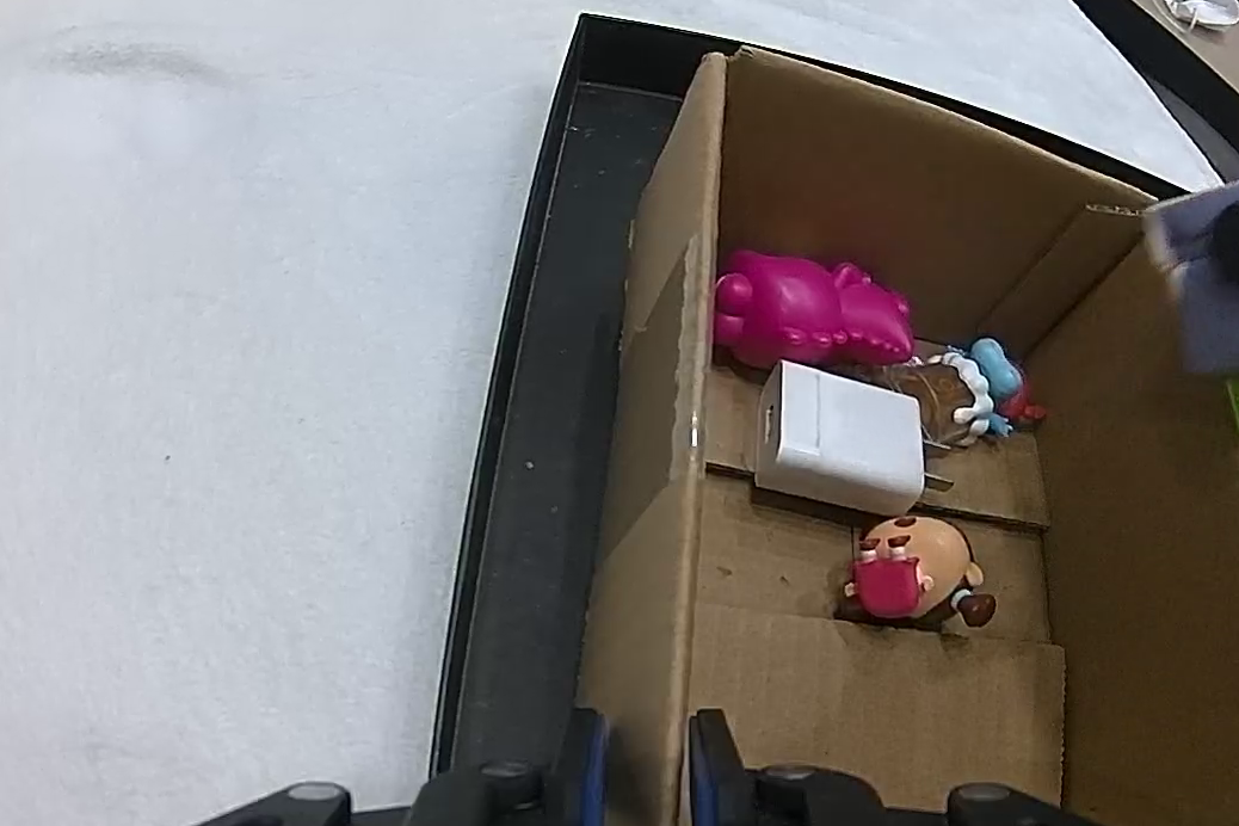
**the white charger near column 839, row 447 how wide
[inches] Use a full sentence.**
In reality, the white charger near column 839, row 447 is 1.9 in wide.

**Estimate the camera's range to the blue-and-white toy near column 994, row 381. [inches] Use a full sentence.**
The blue-and-white toy near column 994, row 381 appears at a camera distance of 10.8 in.

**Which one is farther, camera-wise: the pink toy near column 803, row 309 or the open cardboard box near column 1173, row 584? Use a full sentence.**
Of the pink toy near column 803, row 309 and the open cardboard box near column 1173, row 584, the one farther from the camera is the pink toy.

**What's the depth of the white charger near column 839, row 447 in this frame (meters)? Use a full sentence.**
From where the picture was taken, the white charger near column 839, row 447 is about 0.244 m away.

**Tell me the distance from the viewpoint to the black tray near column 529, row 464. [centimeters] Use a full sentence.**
The camera sees the black tray near column 529, row 464 at a depth of 25.9 cm.

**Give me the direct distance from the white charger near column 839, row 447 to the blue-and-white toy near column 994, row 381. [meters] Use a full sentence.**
Between the white charger near column 839, row 447 and the blue-and-white toy near column 994, row 381, the distance is 0.071 m.

